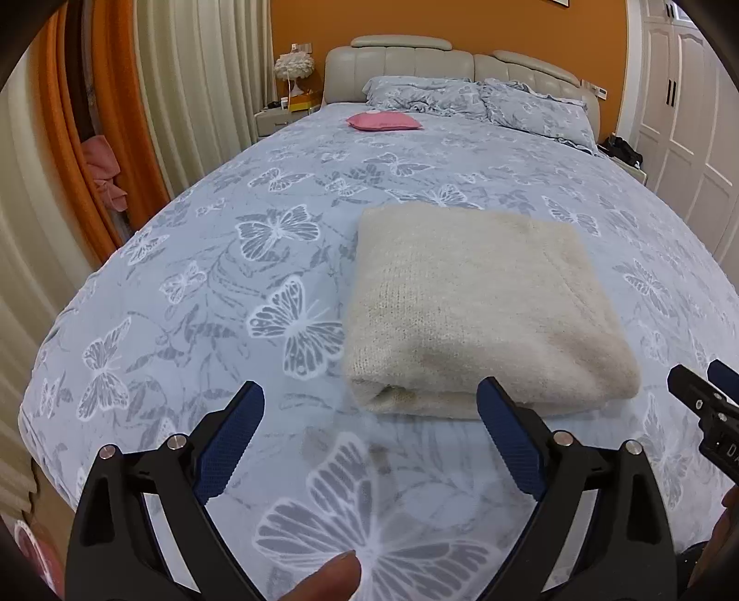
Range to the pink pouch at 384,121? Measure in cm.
It's about 81.9 cm away.
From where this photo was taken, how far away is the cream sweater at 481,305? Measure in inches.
Roughly 6.8 in from the viewpoint.
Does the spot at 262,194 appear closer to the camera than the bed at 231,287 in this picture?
no
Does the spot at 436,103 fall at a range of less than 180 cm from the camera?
yes
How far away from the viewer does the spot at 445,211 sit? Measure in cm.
Looks like 28.0 cm.
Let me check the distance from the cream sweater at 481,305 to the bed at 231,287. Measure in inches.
Looks like 10.2 in.
